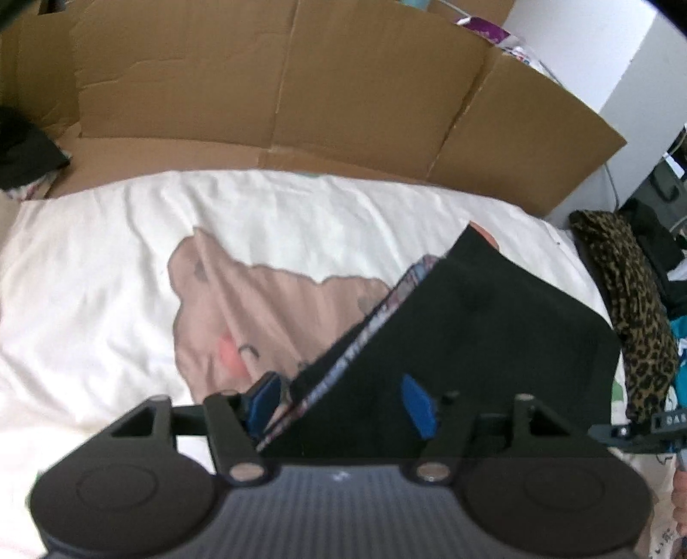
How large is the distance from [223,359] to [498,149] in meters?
0.387

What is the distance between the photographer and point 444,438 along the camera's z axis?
6.9cm

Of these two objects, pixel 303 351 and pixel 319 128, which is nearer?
pixel 303 351

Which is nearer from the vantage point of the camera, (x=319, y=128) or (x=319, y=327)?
(x=319, y=327)

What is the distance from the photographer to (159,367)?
167 mm

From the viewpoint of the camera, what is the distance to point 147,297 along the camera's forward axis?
0.619 feet

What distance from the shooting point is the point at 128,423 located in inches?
2.74

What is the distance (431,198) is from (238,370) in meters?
0.287

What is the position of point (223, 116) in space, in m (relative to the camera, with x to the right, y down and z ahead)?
(-0.145, -0.213, 0.314)

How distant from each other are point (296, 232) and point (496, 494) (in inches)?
9.71

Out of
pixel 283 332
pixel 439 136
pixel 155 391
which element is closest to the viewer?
pixel 155 391

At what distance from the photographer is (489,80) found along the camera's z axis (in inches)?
9.94

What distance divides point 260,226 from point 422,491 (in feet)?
0.798

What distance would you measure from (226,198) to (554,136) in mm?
393

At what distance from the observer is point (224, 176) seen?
28.2 centimetres

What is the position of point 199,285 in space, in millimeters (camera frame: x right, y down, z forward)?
(-103, -6, 206)

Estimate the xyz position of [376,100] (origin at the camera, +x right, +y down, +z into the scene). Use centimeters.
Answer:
(3.7, -22.0, 30.7)

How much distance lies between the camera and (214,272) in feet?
0.678

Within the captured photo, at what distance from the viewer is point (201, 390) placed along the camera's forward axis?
0.551 feet

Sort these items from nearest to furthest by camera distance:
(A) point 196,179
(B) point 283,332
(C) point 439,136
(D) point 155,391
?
(D) point 155,391 < (B) point 283,332 < (A) point 196,179 < (C) point 439,136

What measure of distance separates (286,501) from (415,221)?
1.006ft

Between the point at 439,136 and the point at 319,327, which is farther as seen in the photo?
the point at 439,136

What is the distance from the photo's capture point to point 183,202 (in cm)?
24.4
